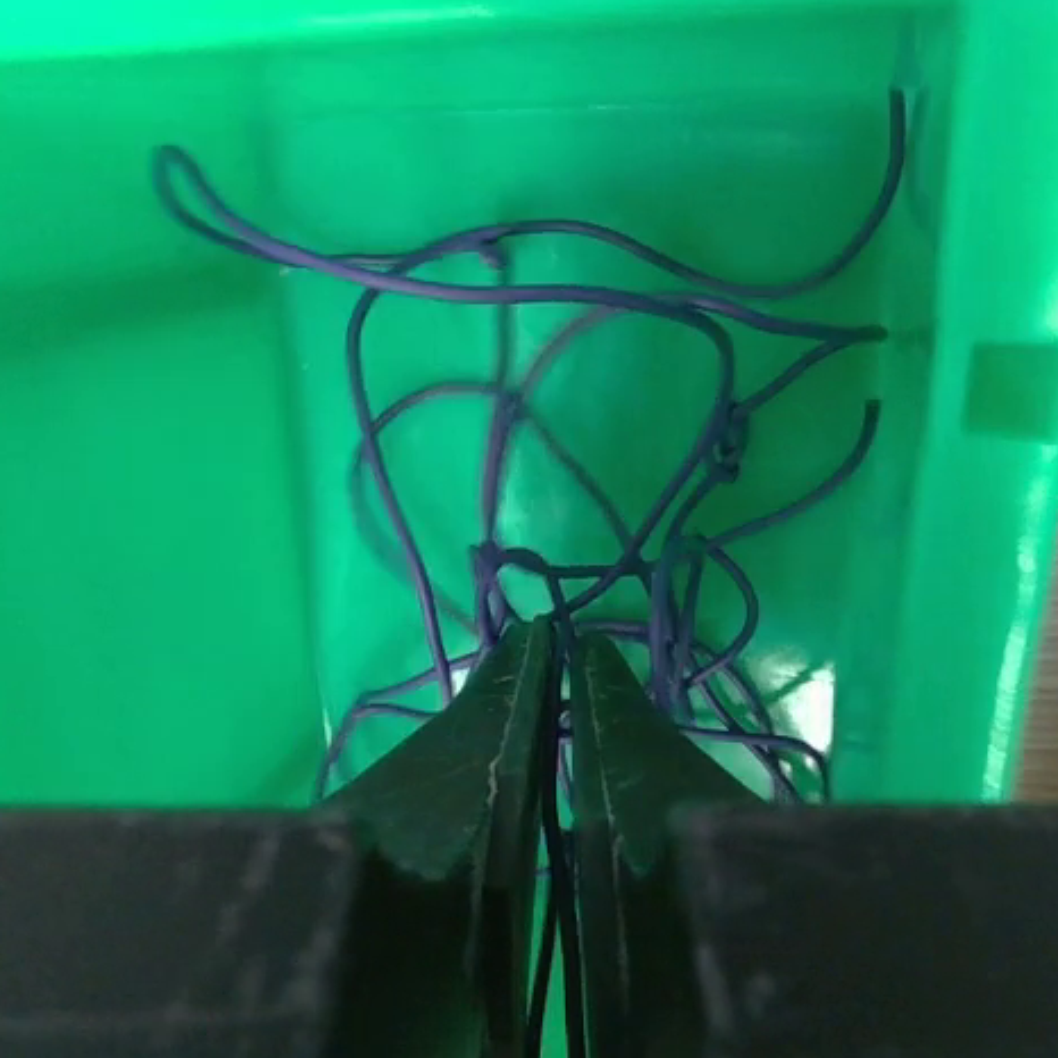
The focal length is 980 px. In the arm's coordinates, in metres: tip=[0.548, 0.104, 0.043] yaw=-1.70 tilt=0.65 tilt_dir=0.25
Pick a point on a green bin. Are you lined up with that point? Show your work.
Green bin: pixel (57, 382)
Spot straight below the gripper: (586, 609)
Offset right in the image ≈ -0.057 m
Offset up in the image ≈ 0.042 m
Image right, in the arm's axes = (cos(yaw), sin(yaw)) = (cos(-1.70), sin(-1.70)) = (-0.129, -0.992)
Image up, in the arm's axes = (-sin(yaw), cos(yaw)) = (0.992, -0.129)
Move = offset right × image right + offset up × image up = -0.057 × (-0.129, -0.992) + 0.042 × (0.992, -0.129) = (0.049, 0.051) m
Target = tip + move = (0.548, 0.104) + (0.049, 0.051) = (0.597, 0.155) m
Length of the move = √(0.049² + 0.051²) = 0.071 m
Lined up (within 0.02 m)? 0.071 ≥ 0.02, so no
